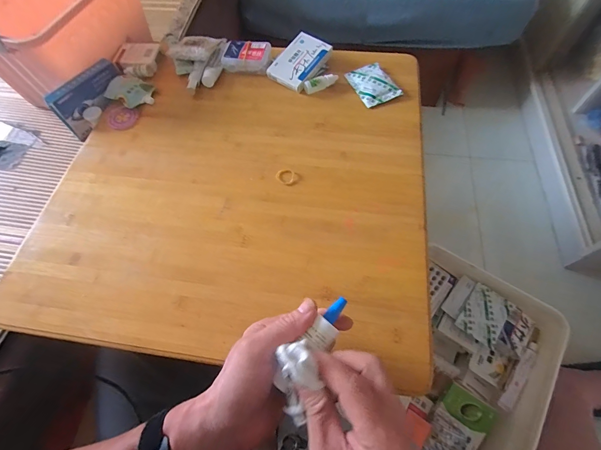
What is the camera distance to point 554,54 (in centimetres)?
109.5

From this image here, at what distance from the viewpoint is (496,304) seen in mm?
537

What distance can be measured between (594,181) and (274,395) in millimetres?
1157

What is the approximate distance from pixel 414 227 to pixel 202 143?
36.2 cm

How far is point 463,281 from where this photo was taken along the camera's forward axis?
569 millimetres

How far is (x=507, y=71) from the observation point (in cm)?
122.9

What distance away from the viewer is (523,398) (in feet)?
1.619

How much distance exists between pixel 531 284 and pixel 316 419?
3.528ft

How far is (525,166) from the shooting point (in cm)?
112.5

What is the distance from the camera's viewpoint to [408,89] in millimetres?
545

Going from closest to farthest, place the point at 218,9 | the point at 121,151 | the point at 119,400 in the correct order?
1. the point at 119,400
2. the point at 121,151
3. the point at 218,9

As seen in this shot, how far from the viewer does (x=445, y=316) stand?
21.50 inches

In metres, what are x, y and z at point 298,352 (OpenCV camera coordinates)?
(-0.002, 0.103, 0.245)

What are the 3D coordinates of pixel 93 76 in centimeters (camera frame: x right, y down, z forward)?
(-37.6, -27.0, 55.4)

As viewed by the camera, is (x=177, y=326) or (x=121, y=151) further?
(x=121, y=151)

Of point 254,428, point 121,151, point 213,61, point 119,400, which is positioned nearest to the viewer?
point 254,428

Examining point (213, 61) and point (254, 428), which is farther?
point (213, 61)

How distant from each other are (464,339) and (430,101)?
3.510 feet

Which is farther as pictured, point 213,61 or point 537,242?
point 537,242

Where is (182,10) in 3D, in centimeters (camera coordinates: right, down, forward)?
(-30.6, -55.7, 79.0)

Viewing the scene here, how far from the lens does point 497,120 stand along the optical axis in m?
1.181

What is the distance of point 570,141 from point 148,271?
1305mm

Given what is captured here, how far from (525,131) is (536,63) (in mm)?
277
